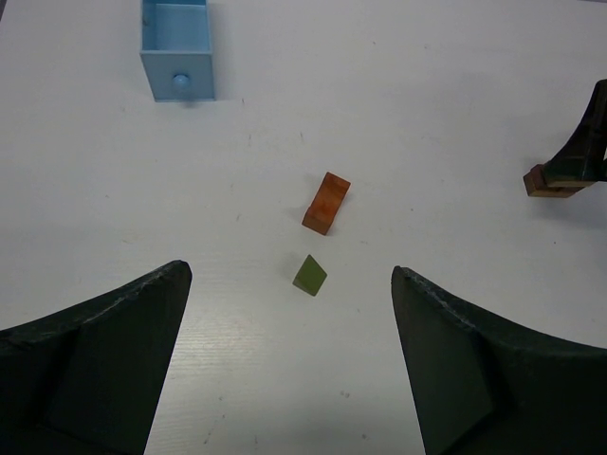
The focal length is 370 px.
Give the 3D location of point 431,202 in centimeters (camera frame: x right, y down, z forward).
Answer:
(15.7, -3.5, 45.6)

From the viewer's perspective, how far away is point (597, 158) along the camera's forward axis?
15.27 inches

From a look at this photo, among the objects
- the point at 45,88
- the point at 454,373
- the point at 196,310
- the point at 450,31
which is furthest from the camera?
the point at 450,31

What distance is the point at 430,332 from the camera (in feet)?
0.337

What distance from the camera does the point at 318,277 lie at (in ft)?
1.283

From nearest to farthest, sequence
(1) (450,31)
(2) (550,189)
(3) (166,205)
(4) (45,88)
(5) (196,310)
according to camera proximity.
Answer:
(5) (196,310)
(3) (166,205)
(4) (45,88)
(2) (550,189)
(1) (450,31)

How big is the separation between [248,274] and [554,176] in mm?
374

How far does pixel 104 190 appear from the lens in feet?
1.306

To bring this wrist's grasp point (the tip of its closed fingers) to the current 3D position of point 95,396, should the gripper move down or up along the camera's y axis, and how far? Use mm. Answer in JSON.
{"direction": "down", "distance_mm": 22}

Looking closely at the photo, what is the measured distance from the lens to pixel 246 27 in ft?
1.691

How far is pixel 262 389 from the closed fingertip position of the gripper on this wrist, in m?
0.243

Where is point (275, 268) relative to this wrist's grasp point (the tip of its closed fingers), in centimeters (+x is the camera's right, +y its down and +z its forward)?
(-2.3, 2.3, 24.6)

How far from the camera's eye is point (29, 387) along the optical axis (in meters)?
0.065

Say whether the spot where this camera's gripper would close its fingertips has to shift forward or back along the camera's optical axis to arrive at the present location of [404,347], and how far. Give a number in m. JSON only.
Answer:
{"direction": "back", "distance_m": 0.020}

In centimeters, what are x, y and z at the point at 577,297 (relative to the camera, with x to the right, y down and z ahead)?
(32.6, 7.9, 43.9)

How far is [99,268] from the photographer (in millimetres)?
368

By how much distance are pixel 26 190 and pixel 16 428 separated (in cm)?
40.7

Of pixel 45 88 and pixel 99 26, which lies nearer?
pixel 45 88

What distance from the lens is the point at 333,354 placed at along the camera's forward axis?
0.373 m

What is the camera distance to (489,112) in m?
0.527

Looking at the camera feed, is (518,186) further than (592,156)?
Yes

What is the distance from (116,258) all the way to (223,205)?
12.1cm

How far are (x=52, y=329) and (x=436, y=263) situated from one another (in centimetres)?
40.5

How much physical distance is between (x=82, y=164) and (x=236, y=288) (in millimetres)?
219

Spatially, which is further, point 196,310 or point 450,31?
point 450,31

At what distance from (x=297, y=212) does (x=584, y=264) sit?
0.363m

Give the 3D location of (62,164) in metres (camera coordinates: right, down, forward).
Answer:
(-0.263, -0.073, 0.401)
